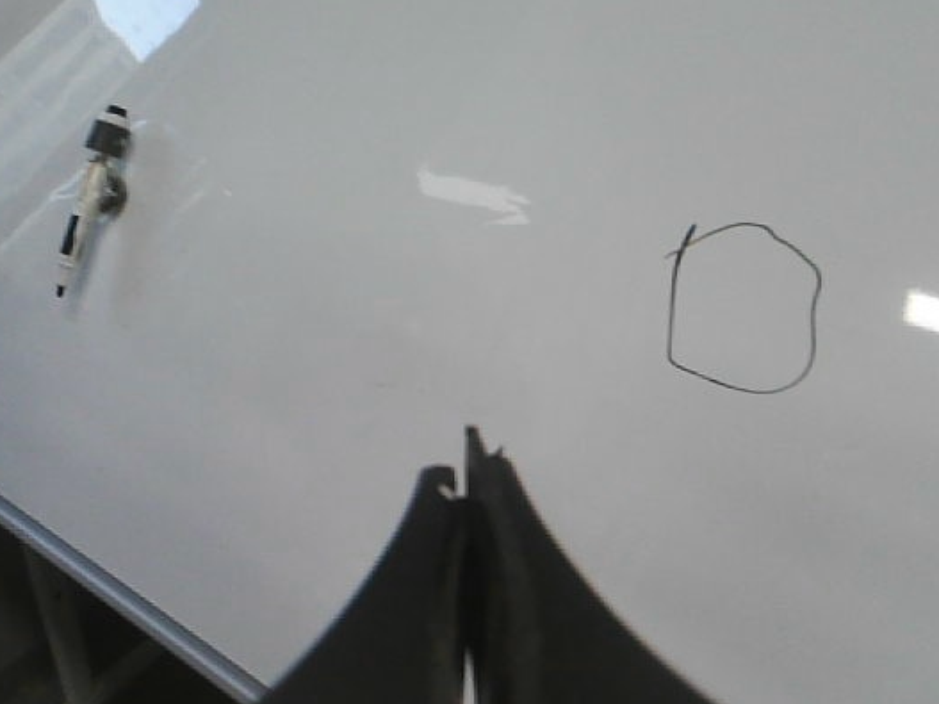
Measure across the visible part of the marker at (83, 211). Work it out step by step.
Actual span ≈ 14.2 cm
Edges: (57, 292), (119, 106)
Span in pixels = √((119 - 57)² + (292 - 106)²) = 196 px
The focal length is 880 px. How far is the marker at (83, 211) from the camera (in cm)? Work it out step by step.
Distance = focal length × actual span / span in pixels = 880 × 14.2 / 196 = 63.8 cm
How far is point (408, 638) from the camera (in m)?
0.074
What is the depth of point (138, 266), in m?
0.614
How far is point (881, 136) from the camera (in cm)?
38.0
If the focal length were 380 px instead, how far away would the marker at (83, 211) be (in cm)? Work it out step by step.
Distance = focal length × actual span / span in pixels = 380 × 14.2 / 196 = 27.5 cm
